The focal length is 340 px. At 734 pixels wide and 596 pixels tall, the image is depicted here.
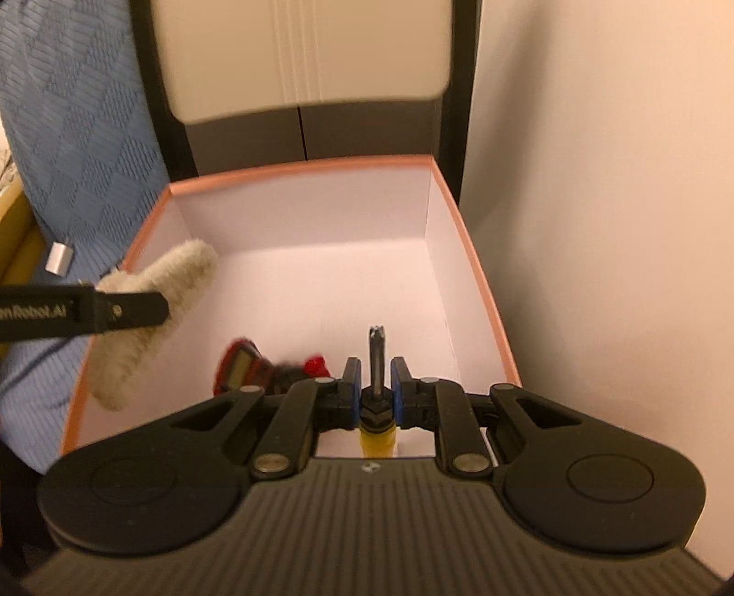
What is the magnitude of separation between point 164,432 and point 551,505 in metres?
0.079

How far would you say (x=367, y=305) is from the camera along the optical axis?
1.108ft

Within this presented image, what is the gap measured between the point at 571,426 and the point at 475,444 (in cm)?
2.4

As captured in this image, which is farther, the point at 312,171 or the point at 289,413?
the point at 312,171

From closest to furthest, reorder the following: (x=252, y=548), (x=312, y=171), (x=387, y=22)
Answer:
(x=252, y=548) < (x=387, y=22) < (x=312, y=171)

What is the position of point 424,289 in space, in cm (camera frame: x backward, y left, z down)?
(-34.6, -5.1, -0.2)

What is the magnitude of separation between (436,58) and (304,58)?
0.119 m

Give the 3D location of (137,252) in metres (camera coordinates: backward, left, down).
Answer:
(-0.252, 0.213, -0.035)

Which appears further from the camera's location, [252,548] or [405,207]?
[405,207]

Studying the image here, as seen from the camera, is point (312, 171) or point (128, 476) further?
point (312, 171)

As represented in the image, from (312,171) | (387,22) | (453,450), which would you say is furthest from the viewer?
(312,171)

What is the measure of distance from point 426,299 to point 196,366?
0.778 feet

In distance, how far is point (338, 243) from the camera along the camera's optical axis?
37.8cm

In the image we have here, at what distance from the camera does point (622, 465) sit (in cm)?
4.8

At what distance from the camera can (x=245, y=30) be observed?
226mm

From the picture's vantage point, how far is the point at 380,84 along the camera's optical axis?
0.274m

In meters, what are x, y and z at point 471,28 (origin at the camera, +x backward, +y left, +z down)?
(-0.227, -0.087, -0.233)

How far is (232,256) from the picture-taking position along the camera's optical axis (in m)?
0.371

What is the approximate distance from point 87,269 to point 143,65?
0.305 meters

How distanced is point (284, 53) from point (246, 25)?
48mm

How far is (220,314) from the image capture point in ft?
1.070

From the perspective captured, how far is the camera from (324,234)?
367 millimetres

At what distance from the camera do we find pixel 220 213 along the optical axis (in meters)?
0.333
